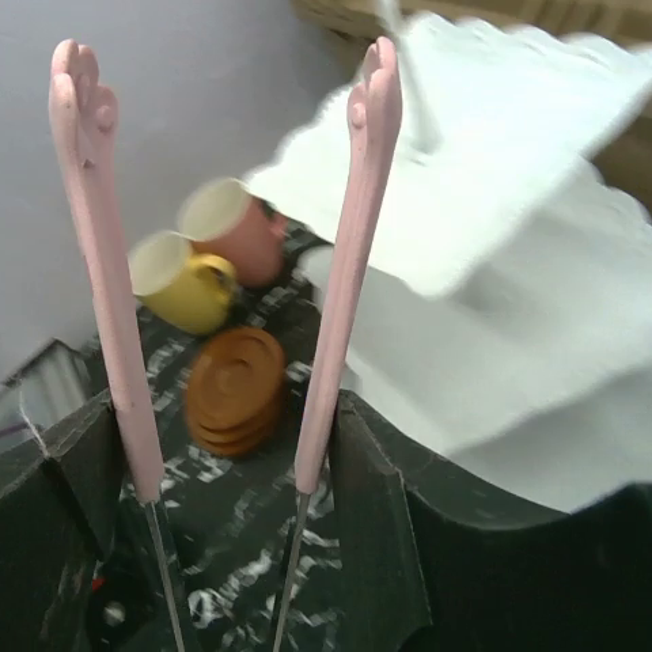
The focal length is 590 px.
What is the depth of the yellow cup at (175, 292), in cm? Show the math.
Actual size ≈ 8.0 cm
Edges: (162, 318), (196, 252)
Size in pixels = √((196 - 162)² + (318 - 252)²) = 74 px
Distance = focal length × actual size / size in pixels = 590 × 8.0 / 74 = 63.8 cm
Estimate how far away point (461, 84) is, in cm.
29.3
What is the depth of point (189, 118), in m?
0.698
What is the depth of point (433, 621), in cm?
6.3
